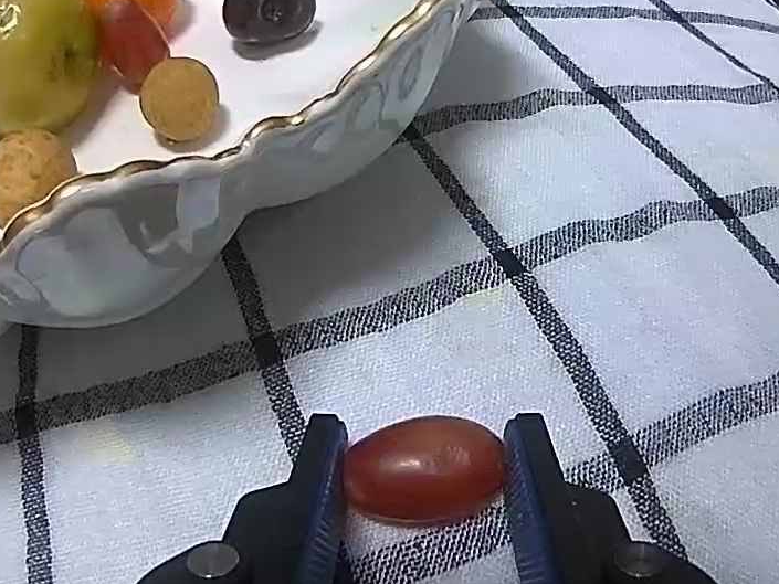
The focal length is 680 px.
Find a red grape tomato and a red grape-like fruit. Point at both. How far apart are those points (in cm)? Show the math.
Red grape tomato: pixel (423, 469), depth ≈ 11.4 cm
Red grape-like fruit: pixel (132, 40), depth ≈ 17.8 cm
Difference across the image ≈ 13.2 cm
Depth difference = 17.8 - 11.4 = 6.4 cm
Total distance = √(difference across the image² + depth difference²) = √(13.2² + 6.4²) = 14.7 cm
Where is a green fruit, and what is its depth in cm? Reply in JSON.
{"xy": [23, 52], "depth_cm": 15.2}
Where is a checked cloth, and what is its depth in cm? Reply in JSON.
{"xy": [654, 218], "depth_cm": 16.4}
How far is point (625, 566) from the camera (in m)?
0.08
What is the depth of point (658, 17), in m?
0.22
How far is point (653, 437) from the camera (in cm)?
12.8
